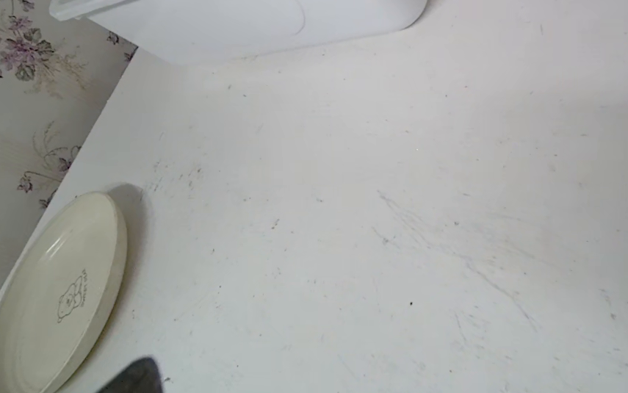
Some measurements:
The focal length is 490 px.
Looking through the camera, the spot at (435, 391) is about 29.0 cm away.
Depth comparison of the spot at (29, 46) and the spot at (394, 231): the farther is the spot at (29, 46).
The camera depth at the spot at (512, 198) is 29.4 cm.
Between the spot at (1, 358) and the spot at (253, 175), the object deeper in the scene is the spot at (1, 358).
Going straight from the spot at (1, 358) to the spot at (29, 46) covers 38.5 cm.
In this image, the depth of the spot at (565, 44) is roughly 30.2 cm.
